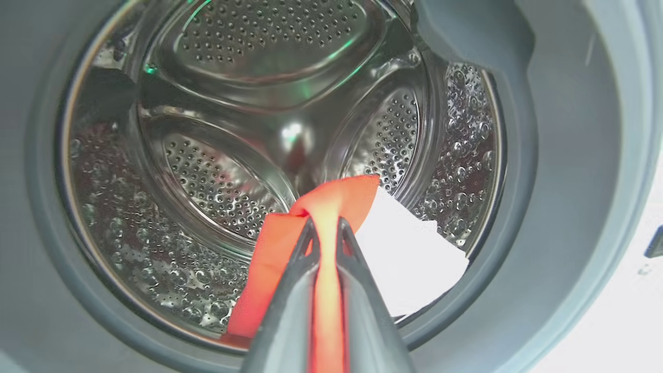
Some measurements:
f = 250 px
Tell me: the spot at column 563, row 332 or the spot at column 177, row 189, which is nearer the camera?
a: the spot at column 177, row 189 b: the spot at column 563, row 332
b
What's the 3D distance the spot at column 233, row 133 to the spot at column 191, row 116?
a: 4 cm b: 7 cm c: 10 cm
b
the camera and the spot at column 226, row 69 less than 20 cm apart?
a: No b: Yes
a
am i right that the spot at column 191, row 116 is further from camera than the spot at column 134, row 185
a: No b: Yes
b
